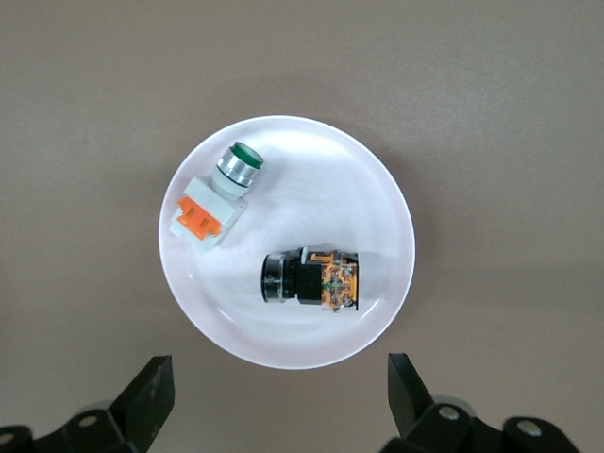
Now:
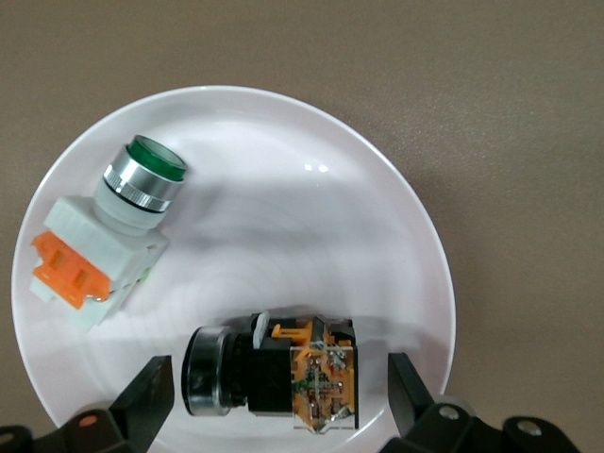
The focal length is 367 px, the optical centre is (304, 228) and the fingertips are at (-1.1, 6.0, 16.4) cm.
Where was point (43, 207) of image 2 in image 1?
[180, 181]
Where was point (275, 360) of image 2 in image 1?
[313, 270]
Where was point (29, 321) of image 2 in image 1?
[167, 248]
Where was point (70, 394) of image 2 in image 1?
[189, 291]
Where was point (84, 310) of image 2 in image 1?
[204, 242]
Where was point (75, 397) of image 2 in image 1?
[192, 294]
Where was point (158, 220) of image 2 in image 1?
[245, 191]
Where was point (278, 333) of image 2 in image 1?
[314, 258]
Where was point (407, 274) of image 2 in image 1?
[390, 227]
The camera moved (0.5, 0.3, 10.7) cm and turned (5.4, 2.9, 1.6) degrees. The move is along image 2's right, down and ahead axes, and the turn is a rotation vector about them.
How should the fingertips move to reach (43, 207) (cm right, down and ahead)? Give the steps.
Same point in image 1: (180, 181)
Lens distortion: small
With the camera's turn undone = (180, 181) rotated by (-5.4, -2.9, -1.6) degrees = (159, 219)
Shift in x = 159 - 43 = 116 px
Pixels from centre = 159 - 304 = -145 px
Depth = (focal length × move right - pixels from centre × move ahead) / shift = (367 × 0.5 - (-145) × 10.7) / 116 = (183.5 - (-1551.5)) / 116 = 1735 / 116 = 15.0 cm
Right of the camera = (x - centre x) × depth / focal length = (43 - 304) × 15.0 / 367 = -10.7 cm
Down from the camera = (y - centre y) × depth / focal length = (207 - 228) × 15.0 / 367 = -0.9 cm
Offset = (right, down, depth) - fingertips = (-10.7, -0.9, 15.0) - (-1.1, 6.0, 16.4) = (-9.6, -6.9, -1.4) cm
Would the fingertips close on that exact spot? no
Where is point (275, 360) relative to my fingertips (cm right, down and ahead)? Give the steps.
Same point in image 1: (313, 270)
Lens distortion: small
With the camera's turn undone = (313, 270) rotated by (-5.4, -2.9, -1.6) degrees = (296, 306)
Shift in y = 306 - 360 = -54 px
Pixels from centre = 306 - 228 = 78 px
Depth = (focal length × move down - pixels from centre × move ahead) / shift = (367 × 0.3 - 78 × 10.7) / (-54) = (110.1 - 834.6) / (-54) = -724.5 / (-54) = 13.4 cm
Right of the camera = (x - centre x) × depth / focal length = (275 - 304) × 13.4 / 367 = -1.1 cm
Down from the camera = (y - centre y) × depth / focal length = (360 - 228) × 13.4 / 367 = 4.8 cm
Offset = (right, down, depth) - fingertips = (-1.1, 4.8, 13.4) - (-1.1, 6.0, 16.4) = (0.0, -1.2, -3.0) cm
Would the fingertips close on that exact spot? maybe
